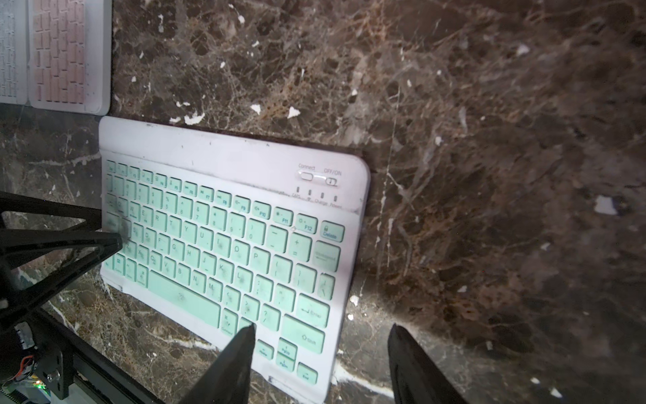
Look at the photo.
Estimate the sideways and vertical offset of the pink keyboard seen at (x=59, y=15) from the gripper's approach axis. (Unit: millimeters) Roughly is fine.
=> left 256 millimeters and up 145 millimeters
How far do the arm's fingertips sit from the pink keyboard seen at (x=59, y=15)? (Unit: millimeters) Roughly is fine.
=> roughly 362 millimeters
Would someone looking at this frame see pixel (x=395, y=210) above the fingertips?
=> yes
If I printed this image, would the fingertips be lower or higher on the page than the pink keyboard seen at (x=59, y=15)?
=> lower
